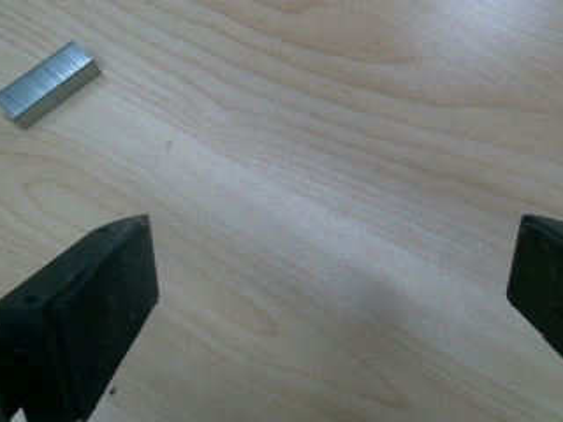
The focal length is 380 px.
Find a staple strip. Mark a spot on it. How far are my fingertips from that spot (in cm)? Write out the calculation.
Where the fingertips would meet: at (332, 233), depth ≈ 11.2 cm
Staple strip: at (44, 83), depth ≈ 14.1 cm
Ahead = object depth − fingertip depth = 14.1 − 11.2 = 2.9 cm
Right of the fingertips ≈ -10.4 cm
Down from the fingertips ≈ -5.4 cm
Straight-line distance = √(ahead² + right² + down²) = √(2.9² + (-10.4)² + (-5.4)²) = 12.1 cm
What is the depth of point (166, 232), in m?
0.137
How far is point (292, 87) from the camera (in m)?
0.157
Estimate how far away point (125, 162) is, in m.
0.143
